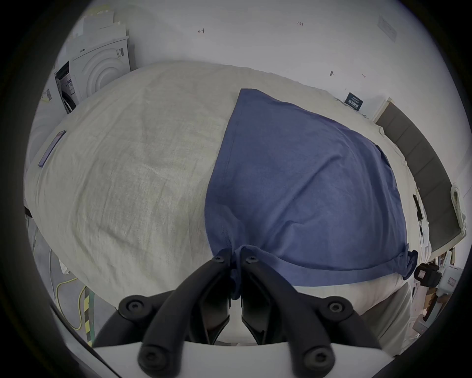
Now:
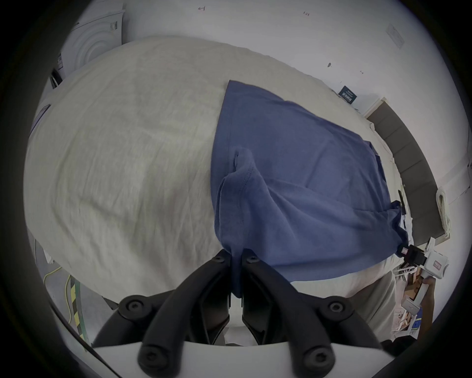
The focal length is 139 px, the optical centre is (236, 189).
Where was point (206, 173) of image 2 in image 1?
[205, 208]
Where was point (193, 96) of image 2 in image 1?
[195, 129]
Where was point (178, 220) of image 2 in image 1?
[180, 250]
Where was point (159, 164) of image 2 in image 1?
[164, 200]
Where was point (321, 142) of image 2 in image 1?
[324, 162]
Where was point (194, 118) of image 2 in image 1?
[195, 153]
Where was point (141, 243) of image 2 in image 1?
[149, 267]
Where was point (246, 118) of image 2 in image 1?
[245, 148]
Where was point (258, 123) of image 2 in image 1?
[256, 152]
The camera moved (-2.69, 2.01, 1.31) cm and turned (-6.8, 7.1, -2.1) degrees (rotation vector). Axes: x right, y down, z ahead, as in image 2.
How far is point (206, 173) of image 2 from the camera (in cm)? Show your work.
In image 1: (205, 208)
Lens distortion: small
With the camera's turn undone = (205, 208) rotated by (6.8, -7.1, 2.1) degrees = (186, 190)
Disparity in x = 186 - 206 = -20 px
Pixels from centre = 186 - 236 = -50 px
Depth = (focal length · move right - pixels from centre · move ahead) / disparity = (139 · (-2.69) - (-50) · 1.31) / (-20) = (-373.91 - (-65.5)) / (-20) = -308.41 / (-20) = 15.4 cm
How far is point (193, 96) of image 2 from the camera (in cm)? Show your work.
In image 1: (195, 129)
Lens distortion: too large to triangulate
Depth ≈ 20.4 cm
